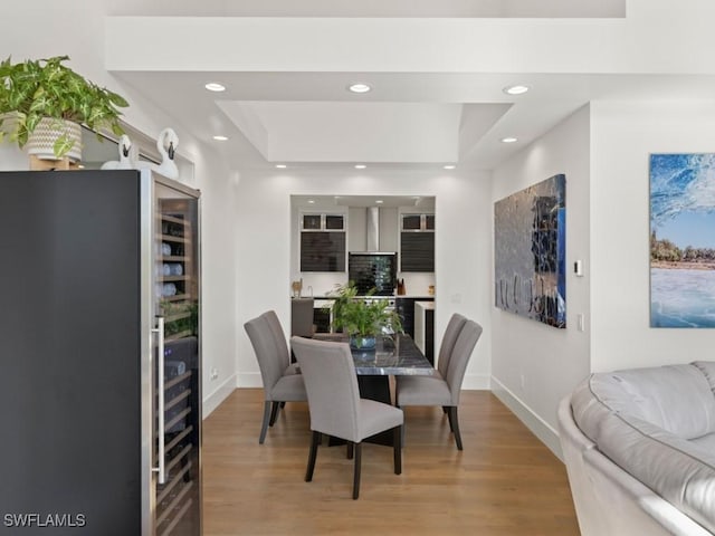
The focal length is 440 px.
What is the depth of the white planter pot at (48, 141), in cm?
170.5
